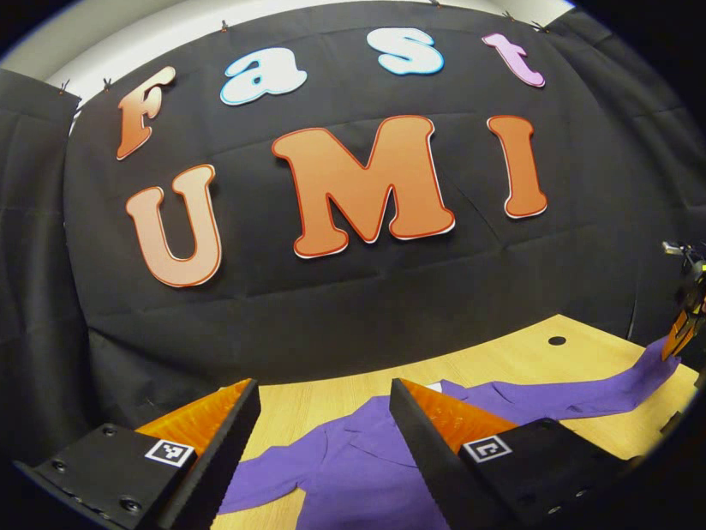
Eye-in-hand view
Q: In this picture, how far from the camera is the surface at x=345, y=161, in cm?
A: 50.8
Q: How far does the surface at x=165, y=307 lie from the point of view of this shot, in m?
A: 0.593
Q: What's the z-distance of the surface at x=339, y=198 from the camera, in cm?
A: 52.7
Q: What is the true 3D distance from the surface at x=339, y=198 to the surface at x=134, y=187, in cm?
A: 54.2
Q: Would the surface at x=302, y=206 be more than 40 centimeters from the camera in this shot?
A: yes
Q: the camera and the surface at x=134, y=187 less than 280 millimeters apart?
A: no
